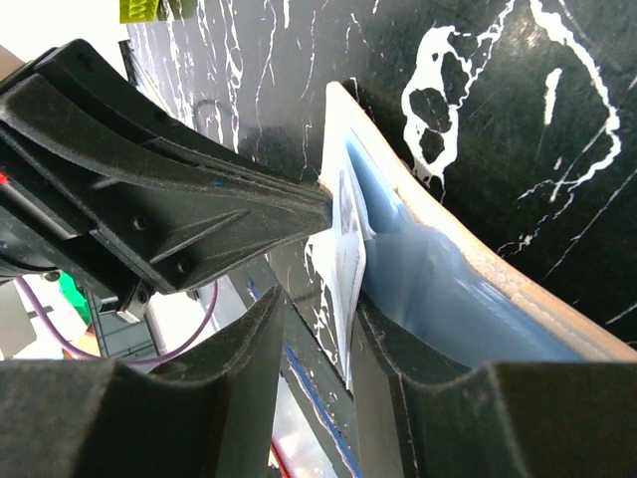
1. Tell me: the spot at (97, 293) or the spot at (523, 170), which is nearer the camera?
the spot at (523, 170)
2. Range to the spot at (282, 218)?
approximately 16.7 cm
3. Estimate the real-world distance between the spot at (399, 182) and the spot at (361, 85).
approximately 3.9 cm
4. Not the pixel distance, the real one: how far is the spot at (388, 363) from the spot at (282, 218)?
approximately 10.2 cm
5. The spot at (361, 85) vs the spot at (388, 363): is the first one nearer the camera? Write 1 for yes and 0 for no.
0
